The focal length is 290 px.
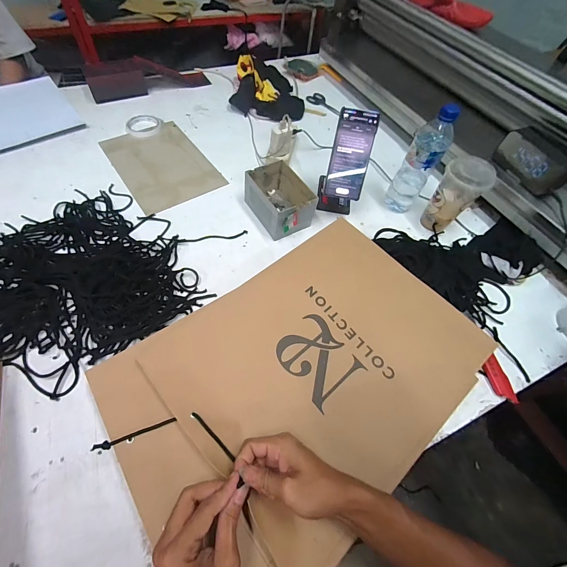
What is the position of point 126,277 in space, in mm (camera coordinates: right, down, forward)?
(-273, -12, 487)

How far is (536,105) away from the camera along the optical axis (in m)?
0.641

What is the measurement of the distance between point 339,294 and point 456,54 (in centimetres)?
76.9

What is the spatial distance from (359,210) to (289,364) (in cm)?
42.3

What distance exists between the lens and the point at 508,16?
1.027 m

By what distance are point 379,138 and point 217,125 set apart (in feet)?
1.554

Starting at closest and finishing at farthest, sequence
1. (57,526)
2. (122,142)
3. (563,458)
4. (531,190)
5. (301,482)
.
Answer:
(301,482), (57,526), (531,190), (122,142), (563,458)

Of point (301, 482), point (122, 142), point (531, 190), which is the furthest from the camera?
point (122, 142)

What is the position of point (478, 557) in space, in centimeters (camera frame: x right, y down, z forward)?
(19.8, 28.0, 31.8)

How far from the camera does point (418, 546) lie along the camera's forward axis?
316 mm

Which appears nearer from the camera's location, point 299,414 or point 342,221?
point 299,414

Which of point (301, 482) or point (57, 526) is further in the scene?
point (57, 526)

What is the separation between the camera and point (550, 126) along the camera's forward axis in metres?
0.629

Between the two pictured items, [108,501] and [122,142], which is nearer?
[108,501]

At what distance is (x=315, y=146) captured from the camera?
0.793 m

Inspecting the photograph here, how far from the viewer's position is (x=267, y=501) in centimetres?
34.8

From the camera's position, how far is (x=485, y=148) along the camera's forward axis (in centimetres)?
77.6

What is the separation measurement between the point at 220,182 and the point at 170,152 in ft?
0.549

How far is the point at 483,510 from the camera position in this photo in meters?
1.012

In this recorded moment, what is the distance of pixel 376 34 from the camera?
3.082 feet

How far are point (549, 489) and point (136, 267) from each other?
1.343m

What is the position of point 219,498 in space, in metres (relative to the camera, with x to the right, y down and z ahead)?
(-0.066, 0.215, 0.293)

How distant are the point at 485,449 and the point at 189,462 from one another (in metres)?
1.140
